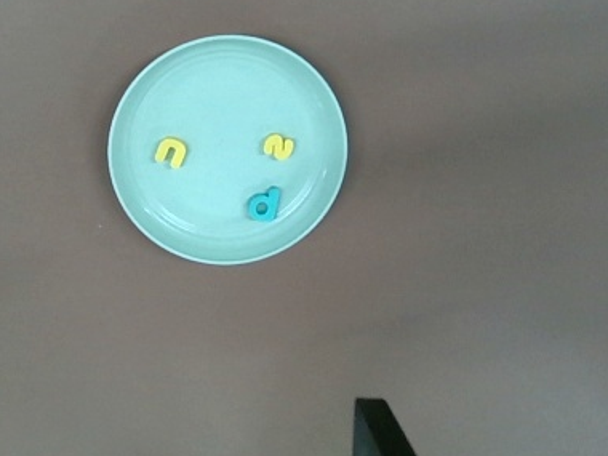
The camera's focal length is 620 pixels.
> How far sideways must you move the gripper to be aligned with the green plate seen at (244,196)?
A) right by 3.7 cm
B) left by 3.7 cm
A
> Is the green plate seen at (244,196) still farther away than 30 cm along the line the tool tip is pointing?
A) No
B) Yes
B
